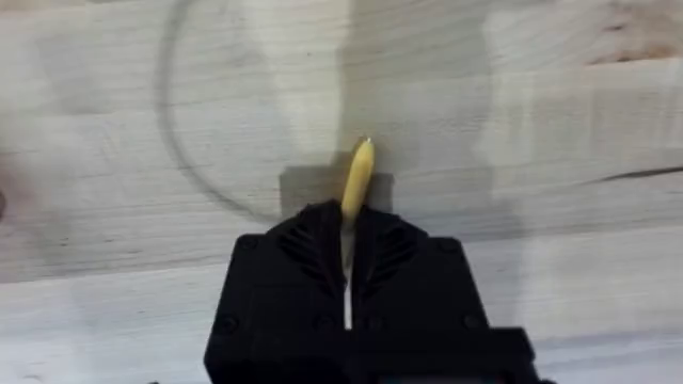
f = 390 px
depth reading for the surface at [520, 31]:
17.2 cm
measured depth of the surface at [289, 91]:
18.1 cm
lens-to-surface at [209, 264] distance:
22.1 cm
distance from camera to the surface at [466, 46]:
17.4 cm
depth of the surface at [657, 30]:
17.3 cm
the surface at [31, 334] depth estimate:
24.0 cm
